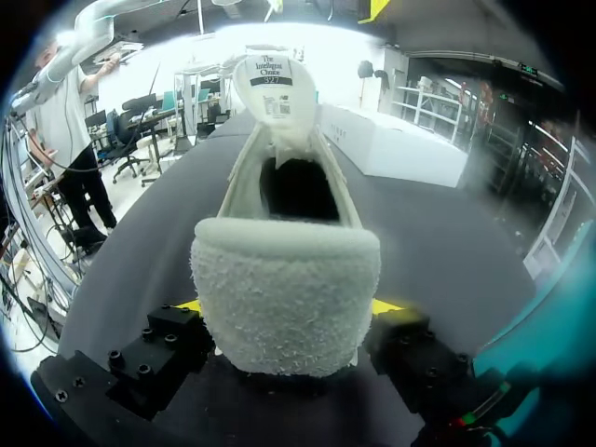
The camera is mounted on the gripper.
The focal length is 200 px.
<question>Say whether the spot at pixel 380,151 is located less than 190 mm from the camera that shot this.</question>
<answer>Nope</answer>
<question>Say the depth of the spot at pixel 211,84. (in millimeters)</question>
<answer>2749</answer>
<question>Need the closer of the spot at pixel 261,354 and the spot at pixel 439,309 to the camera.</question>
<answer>spot at pixel 261,354</answer>
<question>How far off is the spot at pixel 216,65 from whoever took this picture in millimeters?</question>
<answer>1190</answer>
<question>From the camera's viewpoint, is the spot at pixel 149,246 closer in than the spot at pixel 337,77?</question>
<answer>Yep</answer>
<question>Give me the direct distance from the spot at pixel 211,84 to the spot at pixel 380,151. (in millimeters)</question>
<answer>3871</answer>
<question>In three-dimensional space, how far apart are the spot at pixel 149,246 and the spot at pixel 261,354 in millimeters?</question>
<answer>188</answer>
